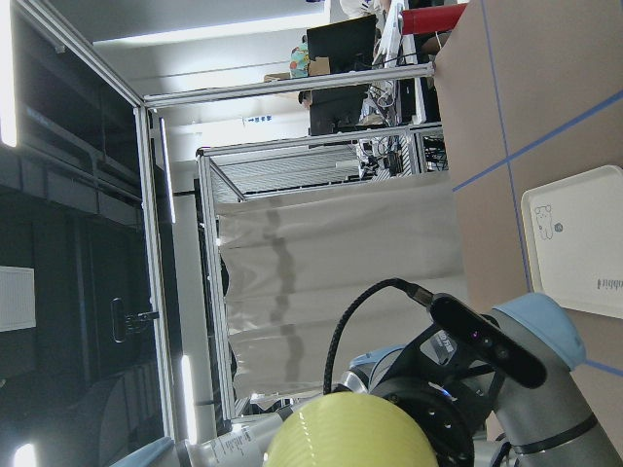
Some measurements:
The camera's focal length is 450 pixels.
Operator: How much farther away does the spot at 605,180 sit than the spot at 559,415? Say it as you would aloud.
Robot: One foot.
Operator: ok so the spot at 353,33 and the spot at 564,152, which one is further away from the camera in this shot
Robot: The spot at 353,33.
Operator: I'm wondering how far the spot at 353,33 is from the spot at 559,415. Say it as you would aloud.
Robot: Seven feet.
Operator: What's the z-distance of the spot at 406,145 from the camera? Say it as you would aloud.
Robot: Seven feet.
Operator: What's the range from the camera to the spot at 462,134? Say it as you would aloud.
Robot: Four feet.
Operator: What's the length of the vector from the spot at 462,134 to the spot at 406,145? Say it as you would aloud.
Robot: Three feet.
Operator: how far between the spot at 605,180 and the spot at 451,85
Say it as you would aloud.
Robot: Two feet.
